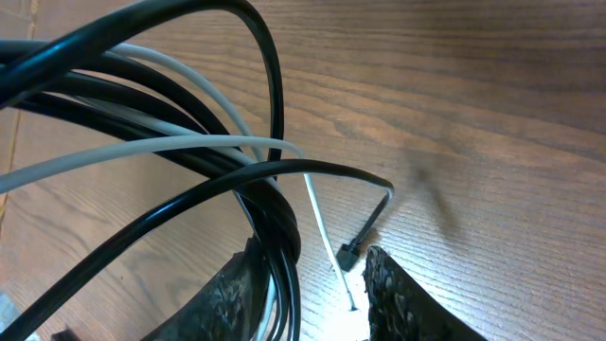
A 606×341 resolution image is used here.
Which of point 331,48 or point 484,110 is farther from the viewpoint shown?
point 331,48

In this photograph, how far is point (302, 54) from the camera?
11.46 inches

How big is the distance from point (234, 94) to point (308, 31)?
4.05 inches

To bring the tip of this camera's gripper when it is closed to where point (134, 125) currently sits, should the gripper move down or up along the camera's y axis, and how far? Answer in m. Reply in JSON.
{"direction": "up", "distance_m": 0.045}

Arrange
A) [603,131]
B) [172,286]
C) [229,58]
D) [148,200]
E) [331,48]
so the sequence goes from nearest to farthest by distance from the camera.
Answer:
[603,131] → [331,48] → [229,58] → [172,286] → [148,200]

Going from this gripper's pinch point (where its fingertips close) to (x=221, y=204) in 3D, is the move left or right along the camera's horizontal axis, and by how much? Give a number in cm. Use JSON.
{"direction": "left", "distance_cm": 8.6}

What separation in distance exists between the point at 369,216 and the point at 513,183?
0.10 meters

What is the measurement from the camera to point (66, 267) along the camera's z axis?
514 mm

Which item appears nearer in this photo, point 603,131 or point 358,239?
point 603,131

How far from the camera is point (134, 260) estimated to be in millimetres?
415

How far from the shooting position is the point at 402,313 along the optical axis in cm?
7.0

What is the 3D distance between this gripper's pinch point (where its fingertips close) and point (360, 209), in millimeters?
166

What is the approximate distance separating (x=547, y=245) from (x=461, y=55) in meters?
0.14

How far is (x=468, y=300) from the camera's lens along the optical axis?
0.21 m

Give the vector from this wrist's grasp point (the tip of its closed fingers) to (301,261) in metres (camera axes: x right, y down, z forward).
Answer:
(0.001, 0.049, 0.184)

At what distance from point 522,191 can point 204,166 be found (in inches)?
8.07

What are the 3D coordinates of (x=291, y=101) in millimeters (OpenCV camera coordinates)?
(-9, -64, 295)

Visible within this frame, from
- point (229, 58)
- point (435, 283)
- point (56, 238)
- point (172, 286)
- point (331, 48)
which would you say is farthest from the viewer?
point (56, 238)

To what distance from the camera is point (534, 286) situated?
0.626ft

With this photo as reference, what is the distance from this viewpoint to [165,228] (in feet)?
1.26

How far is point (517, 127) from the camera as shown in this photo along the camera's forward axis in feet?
0.66

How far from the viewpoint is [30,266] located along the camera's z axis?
58.9cm

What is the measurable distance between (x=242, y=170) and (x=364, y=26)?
0.22 m

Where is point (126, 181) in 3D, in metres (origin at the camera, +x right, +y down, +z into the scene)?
(-0.247, 0.018, 0.434)

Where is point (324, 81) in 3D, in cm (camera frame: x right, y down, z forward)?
(2.2, -7.9, 27.8)

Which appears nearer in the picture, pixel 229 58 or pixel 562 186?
pixel 562 186

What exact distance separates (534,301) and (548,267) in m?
0.02
